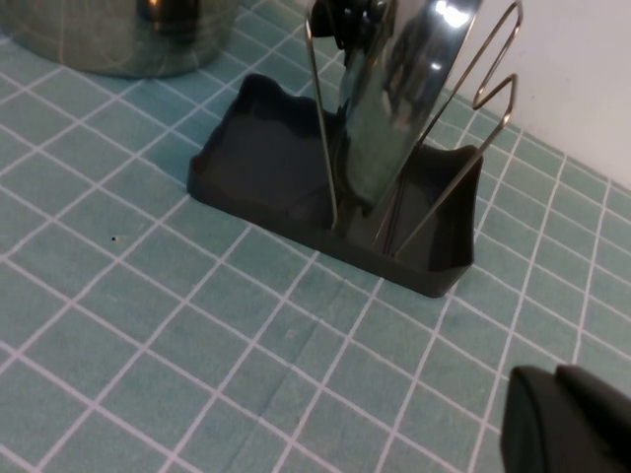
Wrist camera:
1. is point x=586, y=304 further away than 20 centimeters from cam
yes
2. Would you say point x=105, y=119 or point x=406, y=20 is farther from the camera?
point x=105, y=119
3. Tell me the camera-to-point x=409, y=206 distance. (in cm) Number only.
48.6
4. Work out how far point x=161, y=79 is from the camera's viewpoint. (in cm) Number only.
48.4
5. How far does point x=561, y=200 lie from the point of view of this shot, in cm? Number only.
55.2
